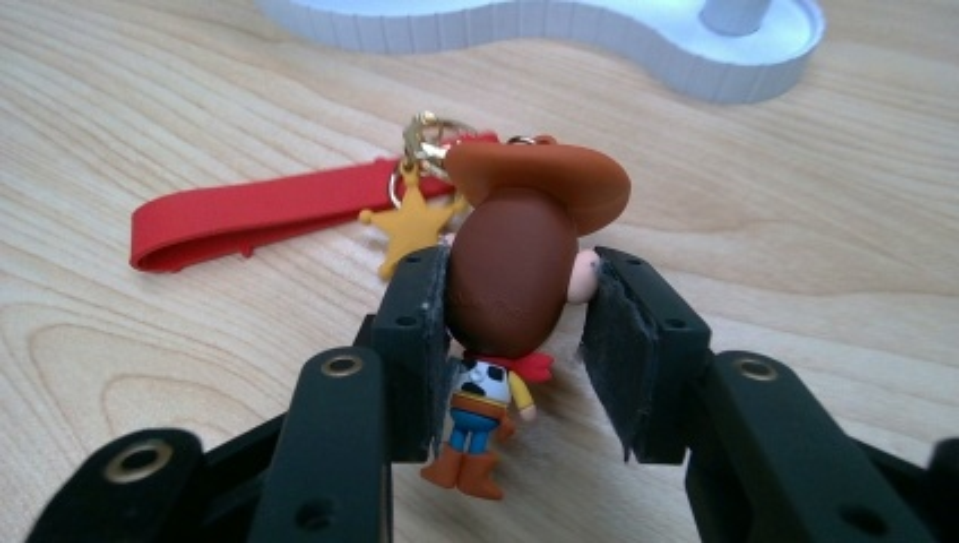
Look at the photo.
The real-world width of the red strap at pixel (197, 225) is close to 0.7 inches.
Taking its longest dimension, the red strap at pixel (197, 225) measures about 2.8 inches.
